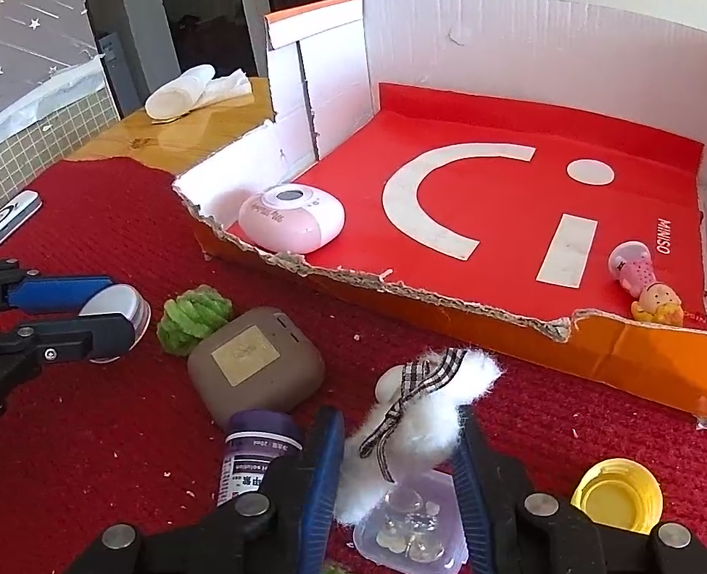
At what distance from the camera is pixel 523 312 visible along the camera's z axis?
0.178 m

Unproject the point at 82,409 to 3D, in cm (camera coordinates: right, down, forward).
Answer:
(-13.3, 5.7, 18.2)

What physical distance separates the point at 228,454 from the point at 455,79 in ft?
0.967

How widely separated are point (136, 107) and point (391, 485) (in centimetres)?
285.2

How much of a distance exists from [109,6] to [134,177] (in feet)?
8.223

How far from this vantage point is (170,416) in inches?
6.83

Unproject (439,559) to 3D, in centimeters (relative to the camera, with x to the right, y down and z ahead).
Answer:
(2.1, 7.0, 9.8)

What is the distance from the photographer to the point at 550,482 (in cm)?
12.8

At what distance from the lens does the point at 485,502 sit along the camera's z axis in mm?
73

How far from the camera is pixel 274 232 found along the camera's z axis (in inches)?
8.08

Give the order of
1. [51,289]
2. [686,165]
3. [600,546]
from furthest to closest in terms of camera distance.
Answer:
[686,165], [51,289], [600,546]

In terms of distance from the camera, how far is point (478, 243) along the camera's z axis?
0.714 ft

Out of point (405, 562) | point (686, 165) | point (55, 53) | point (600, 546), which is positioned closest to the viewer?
point (600, 546)

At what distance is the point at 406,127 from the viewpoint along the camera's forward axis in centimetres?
33.0

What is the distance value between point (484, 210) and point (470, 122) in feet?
0.368

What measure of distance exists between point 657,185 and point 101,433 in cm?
34.2

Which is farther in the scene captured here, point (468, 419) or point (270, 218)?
point (270, 218)

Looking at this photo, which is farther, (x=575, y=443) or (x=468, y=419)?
(x=575, y=443)

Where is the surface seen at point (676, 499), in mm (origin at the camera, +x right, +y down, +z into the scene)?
(109, 72, 110)

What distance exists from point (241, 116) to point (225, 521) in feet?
1.455

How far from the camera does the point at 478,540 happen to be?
7.1 cm

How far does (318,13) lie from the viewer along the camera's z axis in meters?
0.262

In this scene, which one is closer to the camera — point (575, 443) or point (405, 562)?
point (405, 562)
